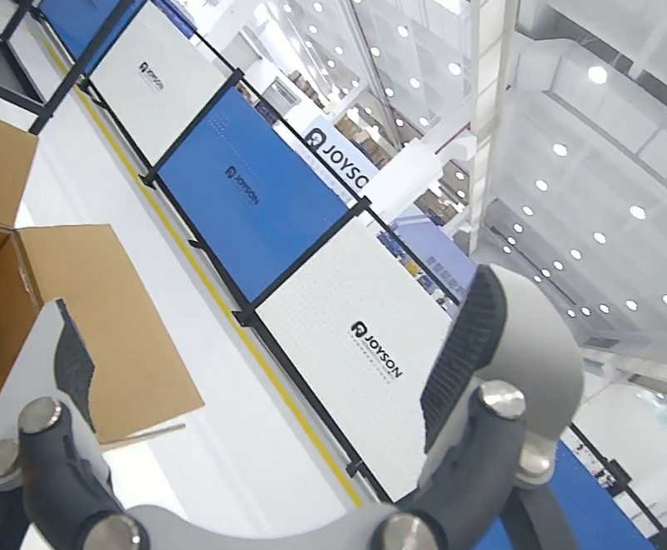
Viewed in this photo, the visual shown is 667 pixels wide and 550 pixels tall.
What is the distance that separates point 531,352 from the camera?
0.09m

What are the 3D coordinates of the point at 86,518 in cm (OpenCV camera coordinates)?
(-3.8, 3.9, 5.9)

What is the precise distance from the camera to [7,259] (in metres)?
0.42

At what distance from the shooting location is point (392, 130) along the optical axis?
6.55 metres

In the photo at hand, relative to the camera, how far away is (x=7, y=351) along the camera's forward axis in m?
0.39

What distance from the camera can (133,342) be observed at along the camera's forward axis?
424 mm

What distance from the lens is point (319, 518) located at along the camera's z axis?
1793mm

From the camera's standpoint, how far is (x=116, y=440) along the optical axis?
0.35 metres

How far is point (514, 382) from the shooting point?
3.43 inches

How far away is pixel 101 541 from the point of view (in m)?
0.05

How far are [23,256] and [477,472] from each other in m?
0.51

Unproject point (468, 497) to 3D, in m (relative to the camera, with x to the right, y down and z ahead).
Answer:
(0.022, 0.037, 0.071)

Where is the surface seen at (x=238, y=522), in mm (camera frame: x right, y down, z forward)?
(-335, 873, 1415)
